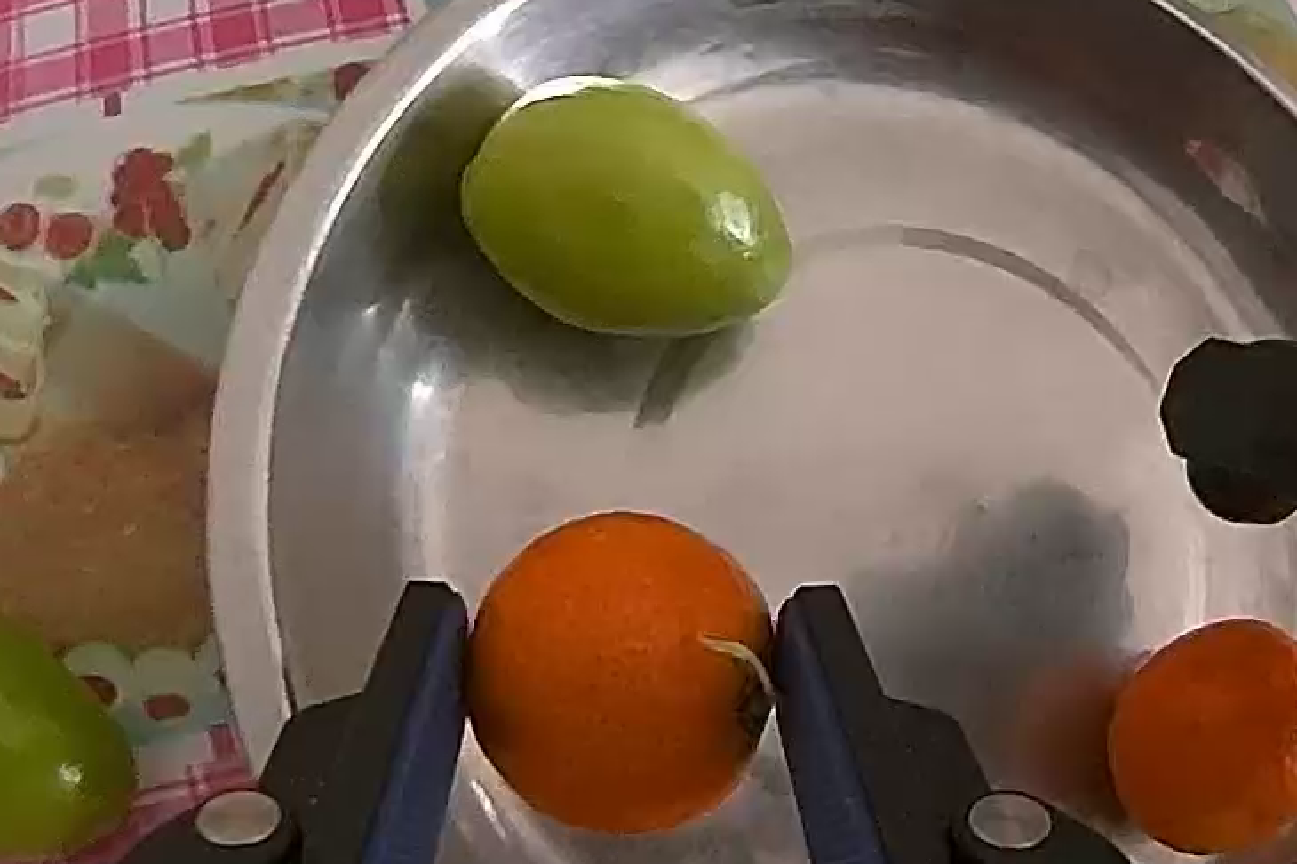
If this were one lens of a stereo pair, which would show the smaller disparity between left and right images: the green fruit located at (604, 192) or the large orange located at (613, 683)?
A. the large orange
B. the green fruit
B
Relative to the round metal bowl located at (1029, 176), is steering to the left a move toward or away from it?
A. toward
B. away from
B
